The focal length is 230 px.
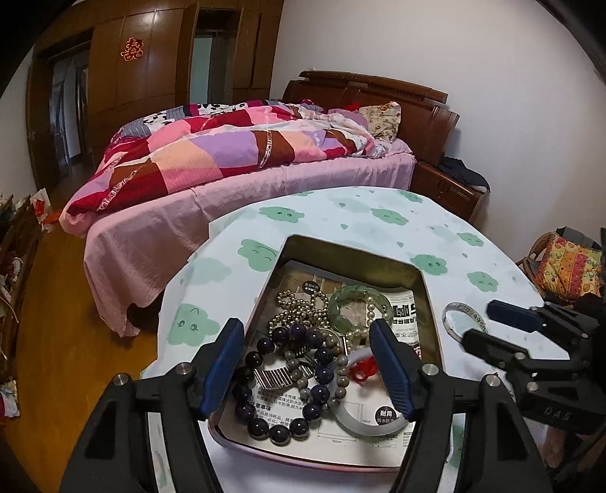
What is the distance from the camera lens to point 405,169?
137.8 cm

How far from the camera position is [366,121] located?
4.823ft

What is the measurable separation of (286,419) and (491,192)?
6.490 feet

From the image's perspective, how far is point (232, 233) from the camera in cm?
28.4

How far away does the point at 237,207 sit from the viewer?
0.775 m

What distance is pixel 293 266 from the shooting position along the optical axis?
0.253m

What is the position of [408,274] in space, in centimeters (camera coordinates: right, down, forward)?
(11.0, 1.5, 23.4)

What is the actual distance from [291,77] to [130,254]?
303.9 centimetres

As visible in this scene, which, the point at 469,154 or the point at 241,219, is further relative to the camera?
the point at 469,154

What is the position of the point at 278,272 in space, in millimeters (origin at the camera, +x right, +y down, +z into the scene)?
(-28, 11, 236)

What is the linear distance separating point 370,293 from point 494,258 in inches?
12.43

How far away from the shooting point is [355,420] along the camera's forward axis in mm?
130

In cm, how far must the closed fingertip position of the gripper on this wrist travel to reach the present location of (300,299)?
9.2

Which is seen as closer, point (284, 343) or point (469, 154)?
point (284, 343)

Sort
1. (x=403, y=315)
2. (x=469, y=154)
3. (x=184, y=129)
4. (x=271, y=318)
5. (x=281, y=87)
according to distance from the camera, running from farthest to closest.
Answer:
1. (x=281, y=87)
2. (x=469, y=154)
3. (x=184, y=129)
4. (x=403, y=315)
5. (x=271, y=318)

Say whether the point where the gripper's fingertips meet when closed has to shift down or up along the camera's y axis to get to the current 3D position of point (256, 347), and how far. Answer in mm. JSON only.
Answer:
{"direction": "down", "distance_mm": 35}

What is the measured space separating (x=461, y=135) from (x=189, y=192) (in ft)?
6.195

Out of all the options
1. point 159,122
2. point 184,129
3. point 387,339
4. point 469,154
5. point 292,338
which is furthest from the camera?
point 469,154

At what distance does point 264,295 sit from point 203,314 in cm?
6.5

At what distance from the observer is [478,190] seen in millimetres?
1221

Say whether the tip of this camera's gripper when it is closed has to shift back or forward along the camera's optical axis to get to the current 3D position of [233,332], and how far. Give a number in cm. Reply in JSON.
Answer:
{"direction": "back", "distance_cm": 3.1}

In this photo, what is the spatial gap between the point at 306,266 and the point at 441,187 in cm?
151.3

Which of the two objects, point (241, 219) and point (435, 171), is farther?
point (435, 171)

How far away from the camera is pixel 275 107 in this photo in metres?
1.167

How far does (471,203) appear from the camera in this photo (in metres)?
1.194

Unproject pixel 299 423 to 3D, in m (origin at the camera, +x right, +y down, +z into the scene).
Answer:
(-0.004, 0.103, 0.123)

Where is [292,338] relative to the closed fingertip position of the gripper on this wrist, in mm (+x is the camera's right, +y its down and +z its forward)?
(-9, 22, 33)
